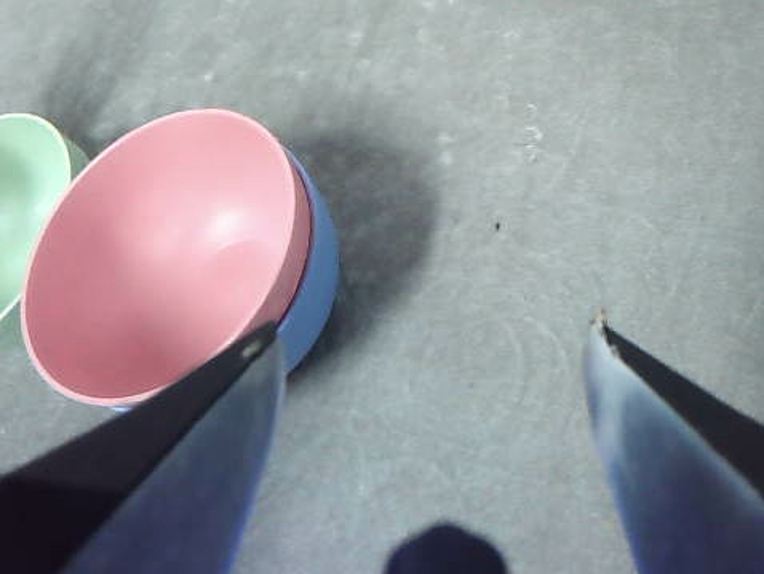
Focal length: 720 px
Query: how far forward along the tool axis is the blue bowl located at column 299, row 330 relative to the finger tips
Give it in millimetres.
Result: 159 mm
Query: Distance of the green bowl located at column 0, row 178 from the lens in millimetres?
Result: 471 mm
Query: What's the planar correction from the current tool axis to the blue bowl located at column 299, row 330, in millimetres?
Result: 59 mm left / 95 mm down
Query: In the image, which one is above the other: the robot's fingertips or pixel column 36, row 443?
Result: the robot's fingertips
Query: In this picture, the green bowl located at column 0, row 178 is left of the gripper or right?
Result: left
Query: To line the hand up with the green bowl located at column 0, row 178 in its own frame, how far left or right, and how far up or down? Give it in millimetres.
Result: 281 mm left / 84 mm down
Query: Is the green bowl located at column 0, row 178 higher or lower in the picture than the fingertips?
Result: higher
